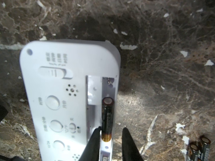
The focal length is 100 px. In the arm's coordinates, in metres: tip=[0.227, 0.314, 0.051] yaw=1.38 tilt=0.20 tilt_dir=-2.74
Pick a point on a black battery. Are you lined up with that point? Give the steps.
Black battery: pixel (107, 115)
Where the gripper would land: (110, 131)
Offset right in the image ≈ -0.001 m
Offset up in the image ≈ 0.023 m
Image right, in the arm's axes = (cos(yaw), sin(yaw)) = (cos(1.38), sin(1.38)) = (0.190, 0.982)
Image up, in the arm's axes = (-sin(yaw), cos(yaw)) = (-0.982, 0.190)
Move = offset right × image right + offset up × image up = -0.001 × (0.190, 0.982) + 0.023 × (-0.982, 0.190) = (-0.023, 0.003) m
New position = tip + move = (0.227, 0.314) + (-0.023, 0.003) = (0.204, 0.317) m
Distance to move = √((-0.023)² + 0.003²) = 0.023 m
Lined up (within 0.02 m)? 0.023 ≥ 0.02, so no
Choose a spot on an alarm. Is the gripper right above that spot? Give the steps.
Alarm: pixel (61, 90)
Where the gripper would land: (110, 131)
Offset right in the image ≈ -0.037 m
Offset up in the image ≈ 0.042 m
Image right, in the arm's axes = (cos(yaw), sin(yaw)) = (cos(1.38), sin(1.38)) = (0.190, 0.982)
Image up, in the arm's axes = (-sin(yaw), cos(yaw)) = (-0.982, 0.190)
Move = offset right × image right + offset up × image up = -0.037 × (0.190, 0.982) + 0.042 × (-0.982, 0.190) = (-0.048, -0.028) m
New position = tip + move = (0.227, 0.314) + (-0.048, -0.028) = (0.179, 0.286) m
Distance to move = √((-0.048)² + (-0.028)²) = 0.056 m
Lined up (within 0.02 m)? 0.056 ≥ 0.02, so no
